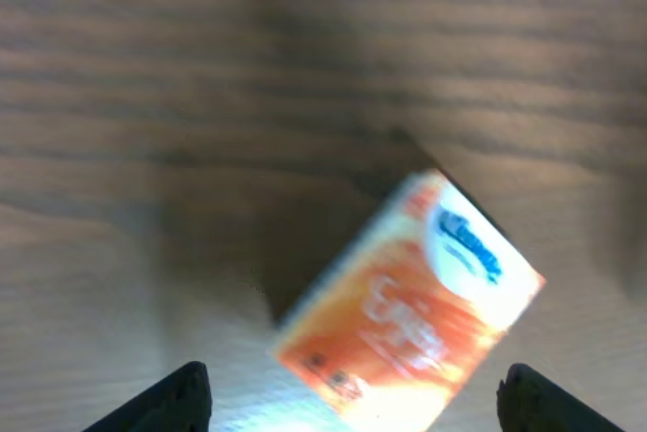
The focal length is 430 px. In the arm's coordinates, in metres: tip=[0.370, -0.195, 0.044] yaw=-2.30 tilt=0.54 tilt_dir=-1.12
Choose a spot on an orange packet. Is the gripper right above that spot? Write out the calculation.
Orange packet: pixel (403, 317)
Where the gripper would land: (327, 358)
Offset right in the picture ≈ 0.021 m
Offset up in the picture ≈ 0.012 m
Picture right, in the arm's axes = (cos(yaw), sin(yaw)) = (cos(-2.30), sin(-2.30)) = (-0.666, -0.746)
Picture up, in the arm's axes = (-sin(yaw), cos(yaw)) = (0.746, -0.666)
Move = offset right * picture right + offset up * picture up = 0.021 * (-0.666, -0.746) + 0.012 * (0.746, -0.666) = (-0.005, -0.024) m
Target = tip + move = (0.370, -0.195) + (-0.005, -0.024) = (0.365, -0.219) m
Length of the move = sqrt((-0.005)^2 + (-0.024)^2) = 0.025 m
Lined up (within 0.02 m)? 0.025 >= 0.02, so no
